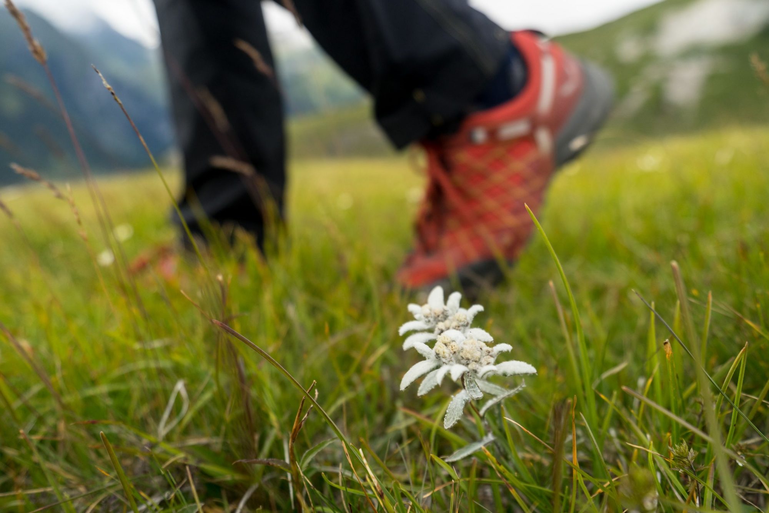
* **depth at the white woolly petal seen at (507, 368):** 19.6 cm.
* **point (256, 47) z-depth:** 54.4 cm.
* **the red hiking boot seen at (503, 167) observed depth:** 52.4 cm.
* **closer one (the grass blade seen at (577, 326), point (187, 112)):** The grass blade seen at (577, 326).
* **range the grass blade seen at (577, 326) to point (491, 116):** 33.4 cm.
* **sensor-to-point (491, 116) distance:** 51.2 cm.
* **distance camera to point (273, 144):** 59.6 cm.
